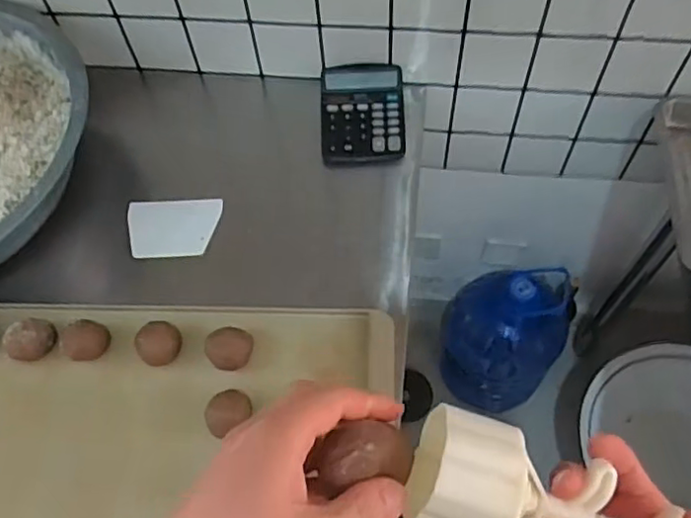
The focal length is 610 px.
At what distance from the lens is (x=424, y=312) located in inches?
59.77

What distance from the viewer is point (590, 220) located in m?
1.151

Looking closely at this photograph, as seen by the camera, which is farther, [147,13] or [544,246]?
[544,246]

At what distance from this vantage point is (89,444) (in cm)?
65.7

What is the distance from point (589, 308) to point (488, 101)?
671mm

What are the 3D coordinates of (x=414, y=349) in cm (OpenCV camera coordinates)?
(17.2, 22.6, 152.6)

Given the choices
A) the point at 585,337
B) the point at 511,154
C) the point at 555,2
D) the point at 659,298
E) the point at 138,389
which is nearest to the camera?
the point at 138,389

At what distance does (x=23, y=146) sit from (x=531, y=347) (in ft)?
2.981

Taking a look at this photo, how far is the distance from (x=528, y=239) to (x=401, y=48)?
0.564m

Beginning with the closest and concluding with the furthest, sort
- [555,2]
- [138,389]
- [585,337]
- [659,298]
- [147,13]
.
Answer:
1. [138,389]
2. [555,2]
3. [147,13]
4. [659,298]
5. [585,337]

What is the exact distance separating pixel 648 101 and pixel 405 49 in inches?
13.93

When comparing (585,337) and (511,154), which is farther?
(585,337)

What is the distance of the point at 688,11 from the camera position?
721 mm

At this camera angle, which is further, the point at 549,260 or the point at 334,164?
the point at 549,260

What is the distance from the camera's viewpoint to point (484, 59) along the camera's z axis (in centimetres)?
85.3

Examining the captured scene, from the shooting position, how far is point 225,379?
706 mm

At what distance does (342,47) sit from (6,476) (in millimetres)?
671

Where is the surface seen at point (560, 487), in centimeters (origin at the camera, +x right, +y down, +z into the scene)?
(11.9, 12.7, 33.7)

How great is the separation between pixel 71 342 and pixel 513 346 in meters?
0.785

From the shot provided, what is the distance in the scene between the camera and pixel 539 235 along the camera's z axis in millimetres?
1235

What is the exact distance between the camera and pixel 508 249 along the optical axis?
1.296 meters

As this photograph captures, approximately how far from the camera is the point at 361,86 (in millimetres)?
868

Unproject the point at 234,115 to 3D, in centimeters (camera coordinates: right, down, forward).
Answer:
(-17.3, -22.4, 95.1)
